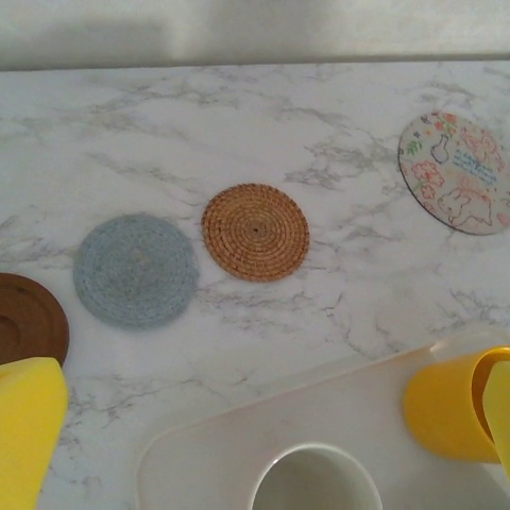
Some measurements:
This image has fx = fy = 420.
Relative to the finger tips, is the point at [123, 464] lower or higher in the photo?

Lower

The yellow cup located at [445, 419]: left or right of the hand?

Right

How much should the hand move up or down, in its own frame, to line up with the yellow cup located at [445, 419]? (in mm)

Down by 189 mm

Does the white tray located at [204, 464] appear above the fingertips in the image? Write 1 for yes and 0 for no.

0

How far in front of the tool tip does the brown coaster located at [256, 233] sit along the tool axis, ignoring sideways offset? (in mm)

About 297 mm

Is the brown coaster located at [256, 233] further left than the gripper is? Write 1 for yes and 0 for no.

1

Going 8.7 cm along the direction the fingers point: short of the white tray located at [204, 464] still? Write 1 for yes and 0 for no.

1

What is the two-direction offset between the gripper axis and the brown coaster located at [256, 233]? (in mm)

Left by 20 mm / down by 112 mm

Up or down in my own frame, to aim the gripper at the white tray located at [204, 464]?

Down

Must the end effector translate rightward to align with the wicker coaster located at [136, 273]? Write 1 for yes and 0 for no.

0

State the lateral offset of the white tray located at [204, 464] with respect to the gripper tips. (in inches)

Left by 2.1 in

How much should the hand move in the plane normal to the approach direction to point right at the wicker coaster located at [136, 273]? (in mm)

Left by 122 mm / down by 121 mm

